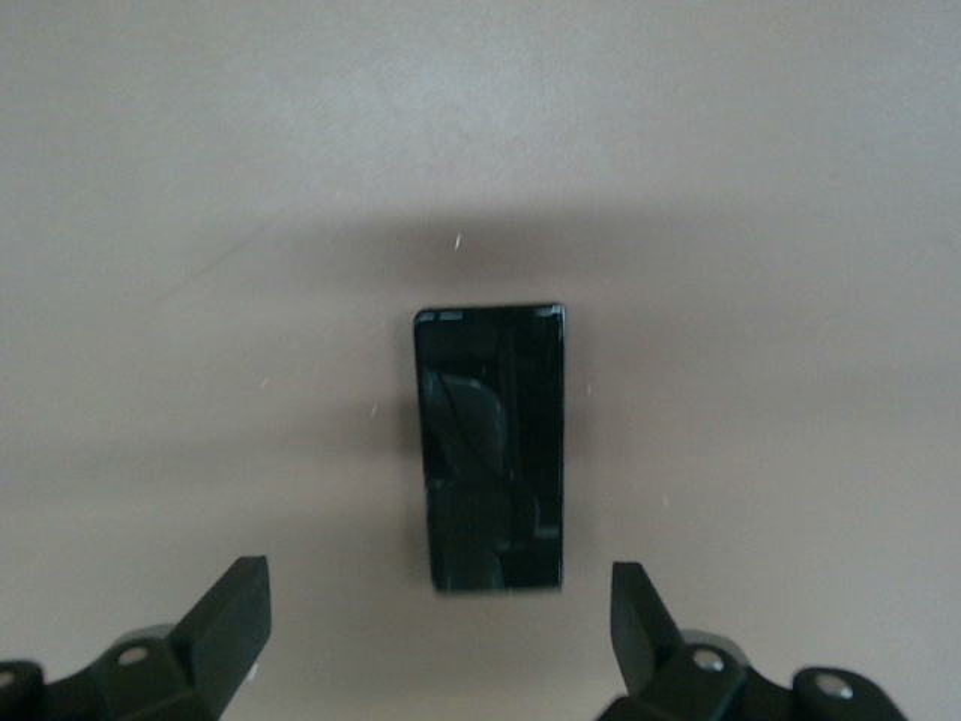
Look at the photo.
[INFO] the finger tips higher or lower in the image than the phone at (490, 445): Lower.
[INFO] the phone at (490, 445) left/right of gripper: Right.
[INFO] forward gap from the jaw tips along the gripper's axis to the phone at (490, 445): 12.2 cm.
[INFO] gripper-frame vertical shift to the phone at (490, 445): Up: 0.5 cm.
